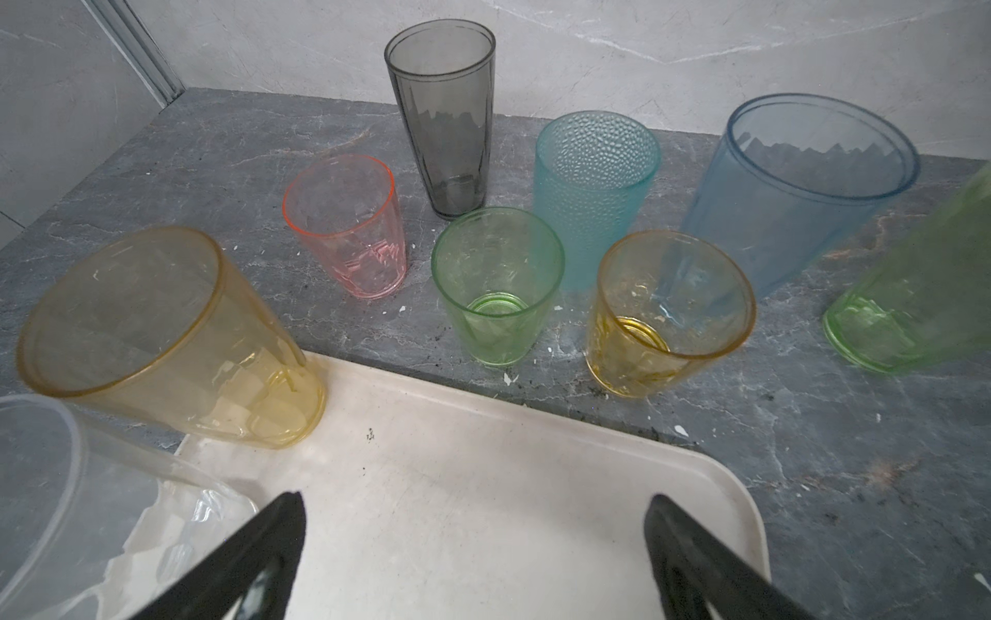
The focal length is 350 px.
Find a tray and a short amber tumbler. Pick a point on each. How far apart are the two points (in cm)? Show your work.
Tray: pixel (476, 502), depth: about 22.8 cm
Short amber tumbler: pixel (129, 317), depth: about 17.7 cm
Difference across the image: about 21.1 cm
Depth difference = 22.8 - 17.7 = 5.1 cm
Distance = sqrt(difference across the image^2 + depth difference^2) = sqrt(21.1^2 + 5.1^2) = 21.7 cm
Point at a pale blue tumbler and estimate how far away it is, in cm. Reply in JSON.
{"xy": [789, 186], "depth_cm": 16.3}
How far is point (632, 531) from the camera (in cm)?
21.4
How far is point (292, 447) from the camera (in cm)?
25.4
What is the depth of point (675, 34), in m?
0.361
